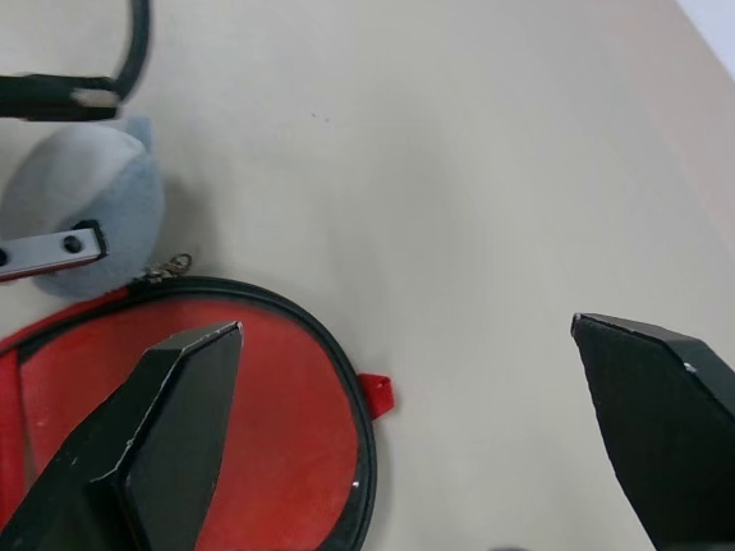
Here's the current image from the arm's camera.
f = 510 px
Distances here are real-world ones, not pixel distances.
1. How far does the spot at pixel column 127, row 503 sit from the spot at pixel column 694, row 368?
approx 78 millimeters
2. How far is the spot at pixel column 637, row 439 located from the spot at pixel column 358, row 379?
Roughly 195 millimeters in a straight line.
3. Quick one: the spot at pixel column 694, row 368 nearer the lens than the spot at pixel column 262, row 528? (yes/no)
yes
4. From the camera's point of view, is the spot at pixel column 358, row 379 more than 410 millimeters away? (yes/no)
no
